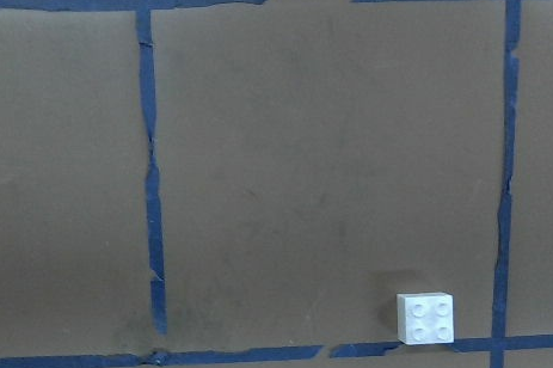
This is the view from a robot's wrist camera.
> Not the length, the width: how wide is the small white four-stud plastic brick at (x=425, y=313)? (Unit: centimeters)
The physical width of the small white four-stud plastic brick at (x=425, y=313) comes out to 3.5 cm.
